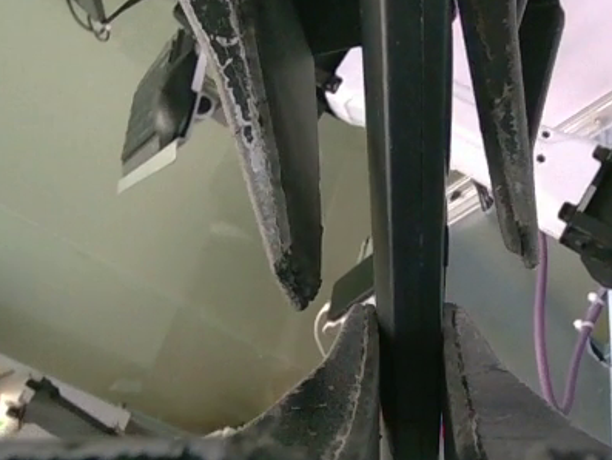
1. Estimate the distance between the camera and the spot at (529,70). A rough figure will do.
approx. 6 inches
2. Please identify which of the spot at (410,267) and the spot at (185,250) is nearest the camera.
the spot at (410,267)
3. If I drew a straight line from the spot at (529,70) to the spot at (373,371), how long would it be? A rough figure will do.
approx. 3 inches
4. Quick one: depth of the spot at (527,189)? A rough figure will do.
approx. 4 inches
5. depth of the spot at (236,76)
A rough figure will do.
approx. 4 inches
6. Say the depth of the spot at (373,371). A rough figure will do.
approx. 4 inches
